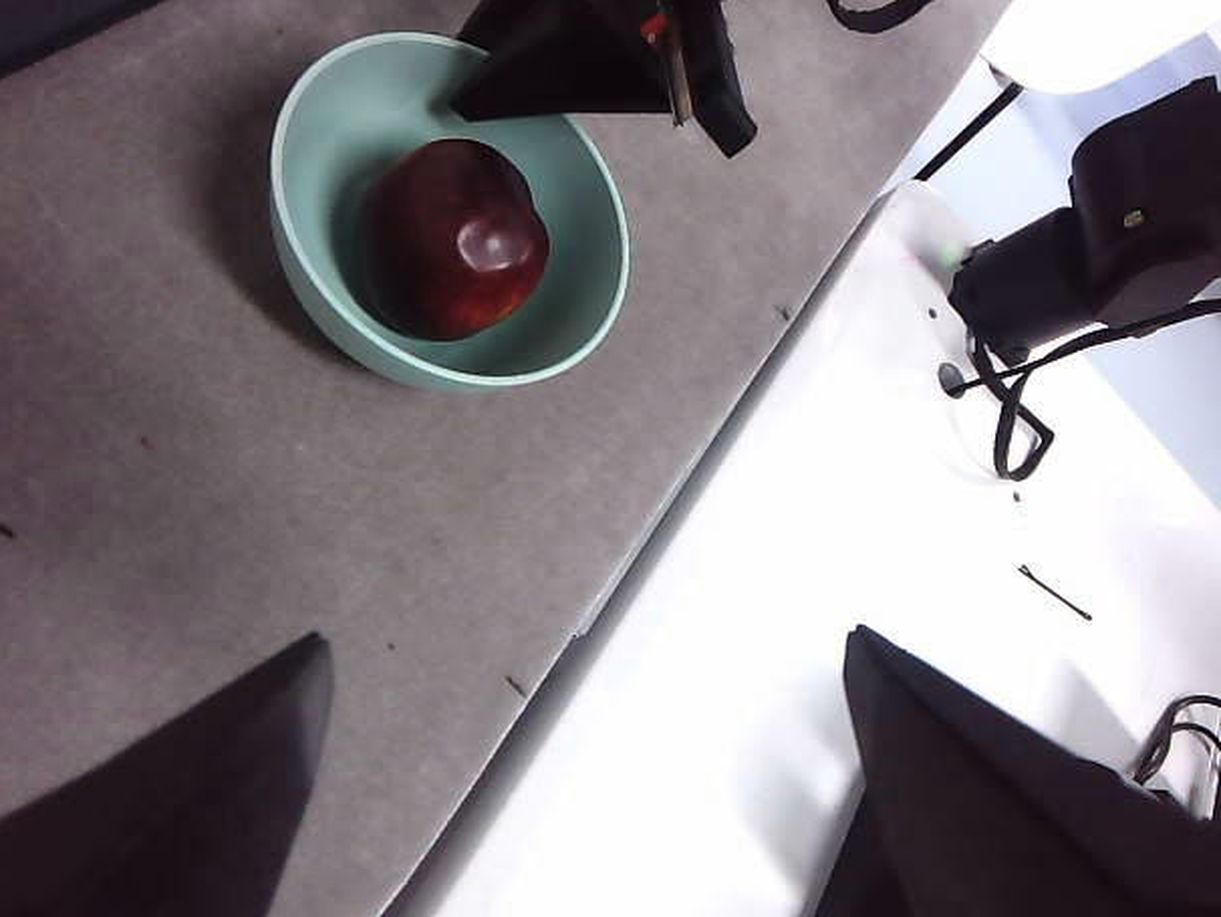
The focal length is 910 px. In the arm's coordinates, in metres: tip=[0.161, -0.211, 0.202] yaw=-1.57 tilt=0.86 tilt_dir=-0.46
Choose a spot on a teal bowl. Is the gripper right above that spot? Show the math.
Teal bowl: at (367, 101)
Going straight down, the gripper lands at: (316, 746)
Gap right in the image ~ -0.014 m (measured in the arm's xy plane; from this camera angle, the point appears right of the landing spot)
Gap up in the image ~ 0.200 m
Image right, in the arm's axes = (cos(yaw), sin(yaw)) = (cos(-1.57), sin(-1.57)) = (0.001, -1.000)
Image up, in the arm's axes = (-sin(yaw), cos(yaw)) = (1.000, 0.001)
Move = gap right * image right + gap up * image up = -0.014 * (0.001, -1.000) + 0.200 * (1.000, 0.001) = (0.200, 0.014) m
Target = tip + move = (0.161, -0.211) + (0.200, 0.014) = (0.361, -0.197) m
Distance to move = sqrt(0.200**2 + 0.014**2) = 0.200 m
Lined up (within 0.02 m)? 0.200 >= 0.02, so no
